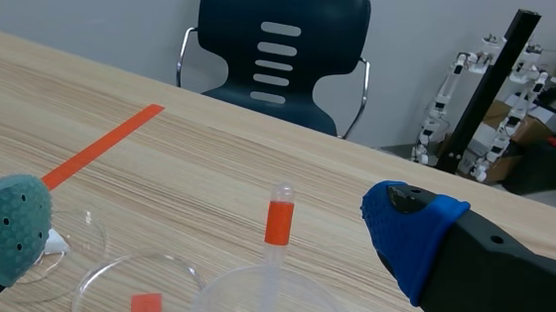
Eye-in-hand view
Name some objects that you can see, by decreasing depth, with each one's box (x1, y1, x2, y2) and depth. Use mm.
- orange tape strip: [42, 104, 164, 190], 391 mm
- white paper: [44, 229, 70, 255], 291 mm
- clear petri dish: [1, 210, 106, 303], 281 mm

